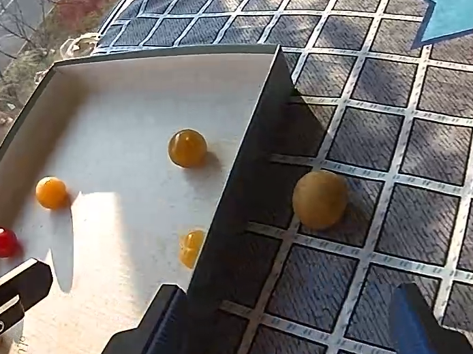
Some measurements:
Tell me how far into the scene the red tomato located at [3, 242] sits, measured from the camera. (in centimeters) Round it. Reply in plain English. From the lens, the red tomato located at [3, 242] is about 24 centimeters away.
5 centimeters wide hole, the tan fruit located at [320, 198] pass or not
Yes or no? Yes
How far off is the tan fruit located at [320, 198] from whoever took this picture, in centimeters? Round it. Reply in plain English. From the lens, the tan fruit located at [320, 198] is about 19 centimeters away.
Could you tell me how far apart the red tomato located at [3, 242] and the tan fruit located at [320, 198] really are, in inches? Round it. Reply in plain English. As the crow flies, the red tomato located at [3, 242] to the tan fruit located at [320, 198] is 9 inches.
